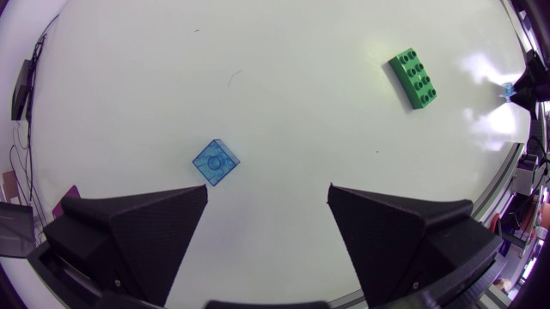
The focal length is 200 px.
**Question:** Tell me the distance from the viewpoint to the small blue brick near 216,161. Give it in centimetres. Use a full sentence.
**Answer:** The distance from the camera to the small blue brick near 216,161 is 17.1 cm.

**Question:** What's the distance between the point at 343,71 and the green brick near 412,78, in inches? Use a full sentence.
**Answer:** The actual distance between the point at 343,71 and the green brick near 412,78 is close to 3.2 in.

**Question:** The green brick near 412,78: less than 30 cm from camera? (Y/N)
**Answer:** Y

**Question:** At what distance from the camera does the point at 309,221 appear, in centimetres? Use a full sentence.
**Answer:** The point at 309,221 has a depth from the camera of 18.9 cm.

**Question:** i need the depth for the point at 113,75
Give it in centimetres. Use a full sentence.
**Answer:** The distance from the camera to the point at 113,75 is 20.1 cm.

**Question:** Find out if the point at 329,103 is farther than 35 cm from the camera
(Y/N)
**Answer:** N

